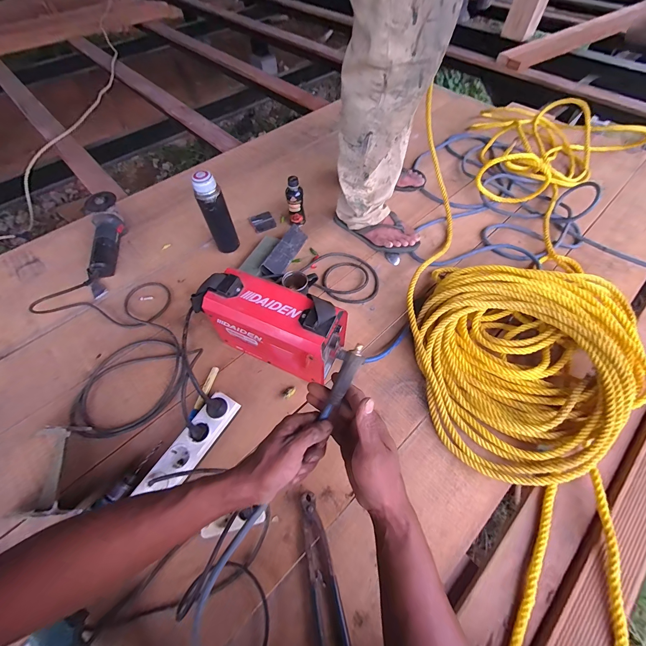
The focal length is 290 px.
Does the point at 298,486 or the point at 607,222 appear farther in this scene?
the point at 607,222

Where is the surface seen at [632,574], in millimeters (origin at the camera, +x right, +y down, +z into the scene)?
(480, 391, 456)

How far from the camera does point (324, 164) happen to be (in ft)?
3.700

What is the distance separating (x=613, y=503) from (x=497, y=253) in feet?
2.003

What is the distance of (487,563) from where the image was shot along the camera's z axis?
1.581 feet

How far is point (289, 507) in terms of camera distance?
532mm

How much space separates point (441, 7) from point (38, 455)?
1.100 meters

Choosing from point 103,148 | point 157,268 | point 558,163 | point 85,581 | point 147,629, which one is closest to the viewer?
point 85,581

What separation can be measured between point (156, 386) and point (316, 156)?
38.78 inches

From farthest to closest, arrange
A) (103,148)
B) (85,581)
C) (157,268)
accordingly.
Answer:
(103,148) > (157,268) > (85,581)

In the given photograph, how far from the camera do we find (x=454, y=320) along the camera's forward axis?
66.6 cm

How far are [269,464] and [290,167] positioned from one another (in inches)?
41.55

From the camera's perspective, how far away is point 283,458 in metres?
0.326

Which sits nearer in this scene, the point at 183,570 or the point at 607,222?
the point at 183,570

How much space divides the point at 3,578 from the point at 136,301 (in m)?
0.624

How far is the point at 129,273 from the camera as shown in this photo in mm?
808

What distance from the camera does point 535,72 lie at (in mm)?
1544

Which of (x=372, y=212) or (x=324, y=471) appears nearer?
(x=324, y=471)

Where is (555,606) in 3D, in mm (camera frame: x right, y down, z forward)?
(351, 427, 442)

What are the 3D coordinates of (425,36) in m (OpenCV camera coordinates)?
(0.184, -0.514, 0.527)

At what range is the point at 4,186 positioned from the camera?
123.6cm

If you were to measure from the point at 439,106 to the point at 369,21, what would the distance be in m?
0.952

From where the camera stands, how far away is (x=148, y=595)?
465mm
